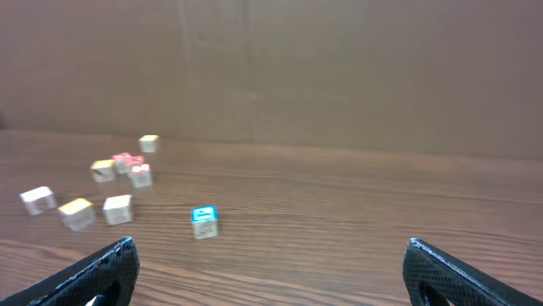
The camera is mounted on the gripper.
If the camera pans steadily, which direction, left or right, keeps the yellow block seen at column 80, row 203 in view the longest?
Left
Does a rightward nudge carry the yellow block seen at column 80, row 203 away from the centre or toward the centre of the image?
Toward the centre
Held up as a printed transparency and seen from its reverse side, which side of the blue-lettered cream block seen at column 204, row 212 would the pale cream wooden cube seen at column 117, row 209 be on, left or right?
Right
